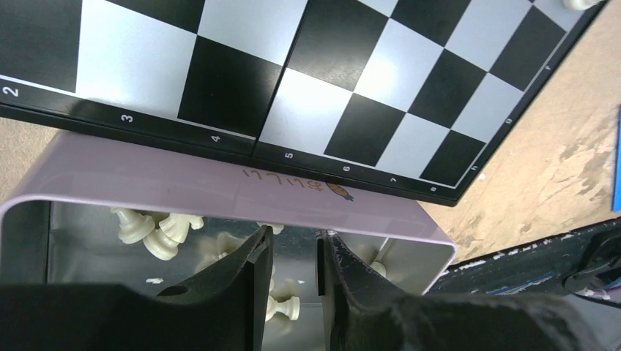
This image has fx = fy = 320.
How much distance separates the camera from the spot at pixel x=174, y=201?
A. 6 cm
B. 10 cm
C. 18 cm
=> B
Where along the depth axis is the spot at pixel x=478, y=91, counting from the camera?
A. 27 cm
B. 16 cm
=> B
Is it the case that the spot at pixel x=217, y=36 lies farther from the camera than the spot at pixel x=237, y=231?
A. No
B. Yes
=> A
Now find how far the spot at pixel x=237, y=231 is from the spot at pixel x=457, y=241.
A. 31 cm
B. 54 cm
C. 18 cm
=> C
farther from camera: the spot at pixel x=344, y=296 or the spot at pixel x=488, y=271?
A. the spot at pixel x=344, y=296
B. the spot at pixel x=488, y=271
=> B
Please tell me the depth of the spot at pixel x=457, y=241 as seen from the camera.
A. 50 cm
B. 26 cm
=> B
